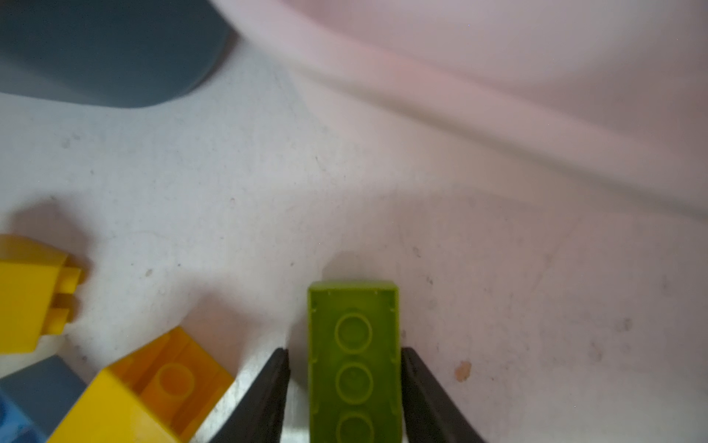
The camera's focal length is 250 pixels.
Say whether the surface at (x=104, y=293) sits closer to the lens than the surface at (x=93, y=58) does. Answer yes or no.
no
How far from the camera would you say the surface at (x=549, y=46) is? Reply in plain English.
The surface at (x=549, y=46) lies at roughly 9.5 cm from the camera.
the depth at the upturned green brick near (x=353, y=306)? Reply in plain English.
The z-distance from the camera to the upturned green brick near (x=353, y=306) is 8.7 cm.
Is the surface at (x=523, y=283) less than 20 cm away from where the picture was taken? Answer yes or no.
yes
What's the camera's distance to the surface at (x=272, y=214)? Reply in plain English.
The depth of the surface at (x=272, y=214) is 10.0 cm.
